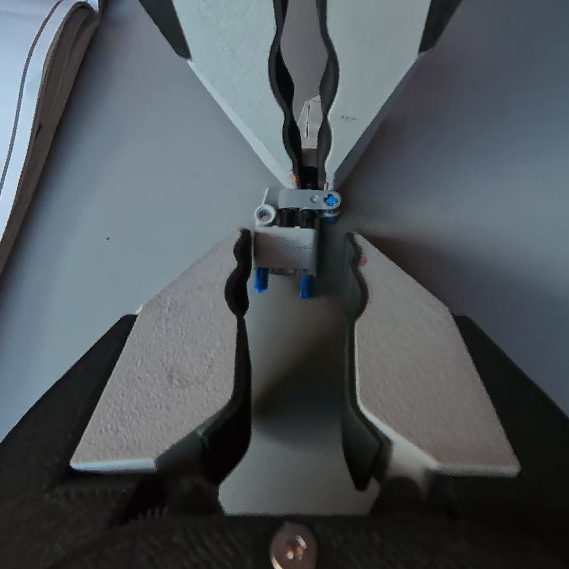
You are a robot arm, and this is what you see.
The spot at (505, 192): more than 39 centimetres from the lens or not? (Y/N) N
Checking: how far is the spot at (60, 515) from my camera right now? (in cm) I'd estimate 5.9 centimetres.
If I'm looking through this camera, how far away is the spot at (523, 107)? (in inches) Looks like 7.0 inches.
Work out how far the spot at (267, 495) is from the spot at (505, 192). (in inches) I get 6.0 inches.
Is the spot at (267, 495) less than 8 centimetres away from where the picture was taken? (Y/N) N
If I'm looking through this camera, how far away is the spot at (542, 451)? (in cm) The depth is 6.5 centimetres.
